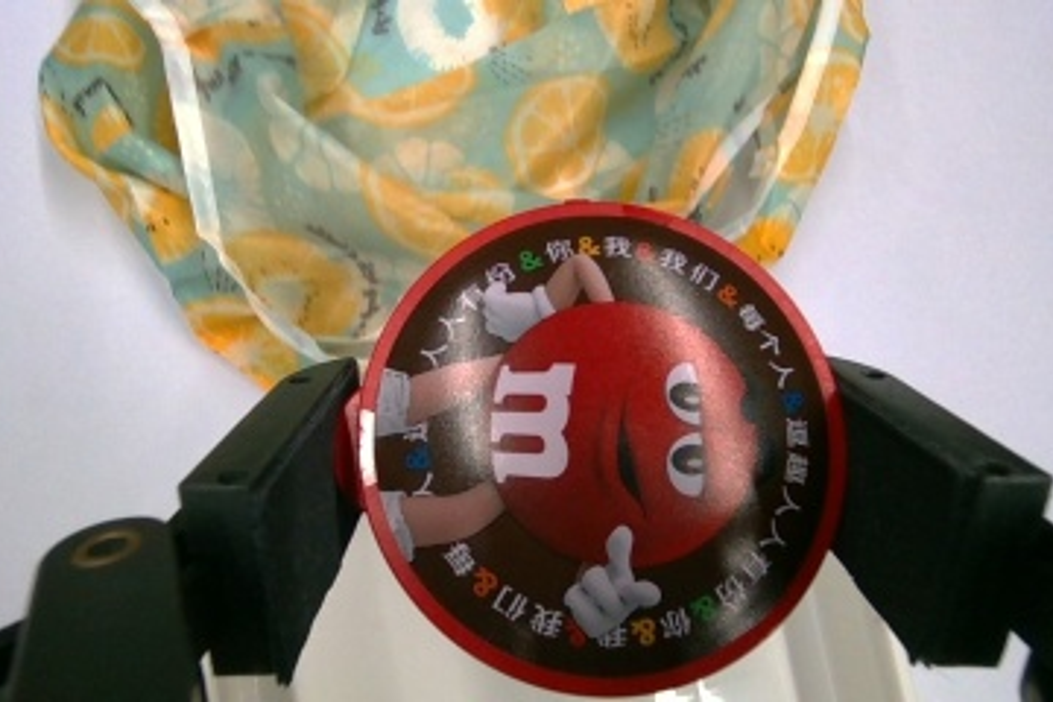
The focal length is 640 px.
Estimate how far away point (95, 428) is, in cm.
20.4
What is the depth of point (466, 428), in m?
0.082
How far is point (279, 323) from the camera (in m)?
0.191
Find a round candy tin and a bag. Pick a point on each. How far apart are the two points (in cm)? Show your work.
Round candy tin: pixel (595, 446), depth ≈ 8.2 cm
Bag: pixel (463, 133), depth ≈ 24.1 cm
Offset across the image ≈ 10.0 cm
Depth offset = 24.1 - 8.2 = 15.9 cm
Straight-line distance = √(offset across the image² + depth offset²) = √(10.0² + 15.9²) = 18.8 cm
